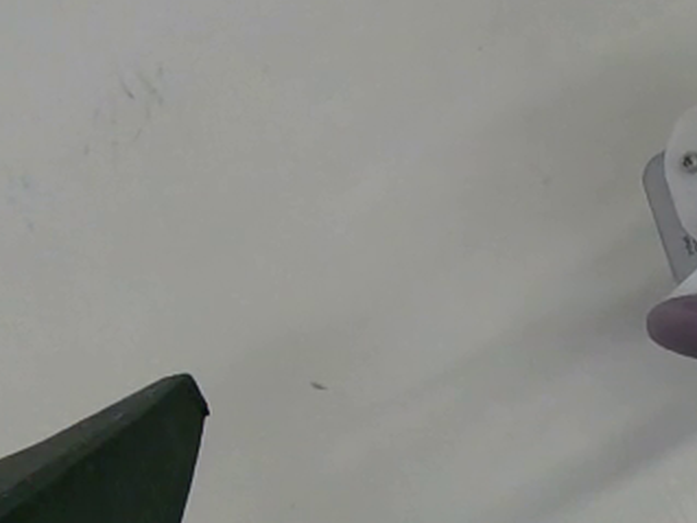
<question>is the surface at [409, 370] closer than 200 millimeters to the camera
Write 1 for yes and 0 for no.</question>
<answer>0</answer>
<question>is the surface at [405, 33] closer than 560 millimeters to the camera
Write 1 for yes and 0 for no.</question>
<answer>1</answer>
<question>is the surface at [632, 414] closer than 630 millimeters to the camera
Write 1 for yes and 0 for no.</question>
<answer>1</answer>
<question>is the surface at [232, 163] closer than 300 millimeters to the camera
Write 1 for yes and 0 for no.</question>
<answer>0</answer>
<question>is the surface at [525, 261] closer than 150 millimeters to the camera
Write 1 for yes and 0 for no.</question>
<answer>0</answer>
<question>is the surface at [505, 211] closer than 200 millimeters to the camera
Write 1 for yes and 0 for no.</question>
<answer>0</answer>
